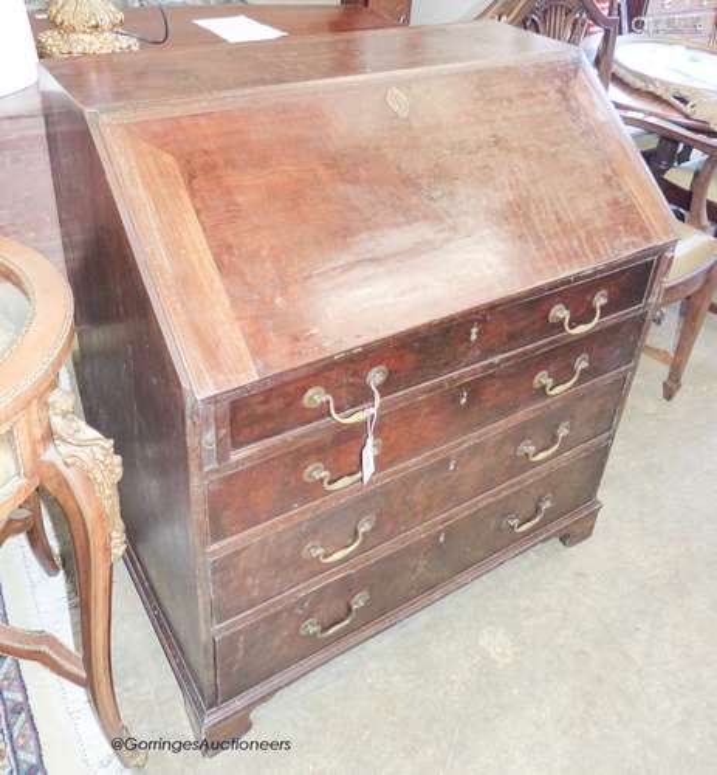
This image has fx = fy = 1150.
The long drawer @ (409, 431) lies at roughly 186 centimetres from the camera.
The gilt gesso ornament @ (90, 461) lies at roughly 161 centimetres from the camera.
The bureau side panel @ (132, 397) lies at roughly 181 centimetres from the camera.
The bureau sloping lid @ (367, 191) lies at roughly 175 centimetres from the camera.
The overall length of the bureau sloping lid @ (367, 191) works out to 78 centimetres.
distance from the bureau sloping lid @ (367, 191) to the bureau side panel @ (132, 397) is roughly 49 centimetres
